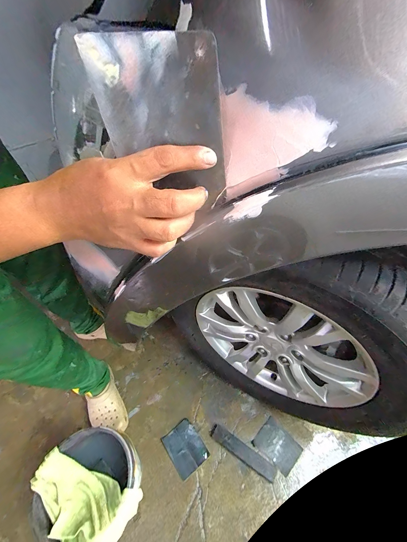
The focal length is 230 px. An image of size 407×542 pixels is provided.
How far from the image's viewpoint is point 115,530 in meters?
0.526

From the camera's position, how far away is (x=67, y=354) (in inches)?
25.77

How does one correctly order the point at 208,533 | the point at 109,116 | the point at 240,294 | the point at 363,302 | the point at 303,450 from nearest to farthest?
the point at 109,116 → the point at 363,302 → the point at 240,294 → the point at 208,533 → the point at 303,450

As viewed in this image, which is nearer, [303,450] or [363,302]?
[363,302]

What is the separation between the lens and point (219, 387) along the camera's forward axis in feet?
3.042

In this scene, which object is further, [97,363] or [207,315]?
[97,363]

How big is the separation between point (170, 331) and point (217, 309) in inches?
16.57

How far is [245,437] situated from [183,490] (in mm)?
257

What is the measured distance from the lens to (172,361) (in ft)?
3.247

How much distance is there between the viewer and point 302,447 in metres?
0.812

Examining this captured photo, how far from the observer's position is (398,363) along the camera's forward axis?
16.50 inches

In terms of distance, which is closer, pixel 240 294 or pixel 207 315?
pixel 240 294

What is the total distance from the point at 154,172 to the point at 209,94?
76 millimetres

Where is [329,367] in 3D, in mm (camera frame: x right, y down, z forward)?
(311, 241, 565)

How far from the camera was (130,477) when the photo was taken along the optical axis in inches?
22.49

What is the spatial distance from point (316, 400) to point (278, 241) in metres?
0.514

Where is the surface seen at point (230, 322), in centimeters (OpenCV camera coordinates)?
(8.4, 16.2, 71.0)

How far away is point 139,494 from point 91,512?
113mm

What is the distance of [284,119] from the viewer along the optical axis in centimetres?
19.8

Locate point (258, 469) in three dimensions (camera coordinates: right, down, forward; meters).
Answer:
(0.185, 0.670, 0.768)

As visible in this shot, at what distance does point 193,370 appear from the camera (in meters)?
0.966

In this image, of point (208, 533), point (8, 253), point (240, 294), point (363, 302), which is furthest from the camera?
point (208, 533)

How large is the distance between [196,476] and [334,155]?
0.972 meters
